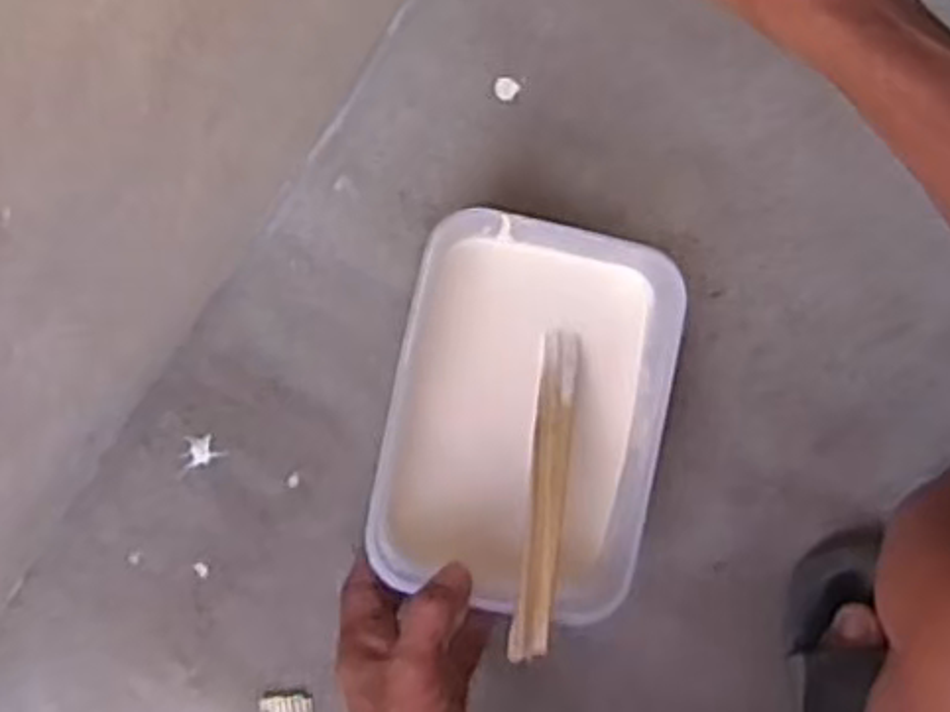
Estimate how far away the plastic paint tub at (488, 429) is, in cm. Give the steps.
Edges: (567, 226), (488, 611)
True size ~ 20.9 cm
Apparent size = sqrt((567 - 488)**2 + (611 - 226)**2) = 393 px
Focal length ~ 1150 px
Distance from the camera = focal length * true size / apparent size = 1150 * 20.9 / 393 = 61.2 cm
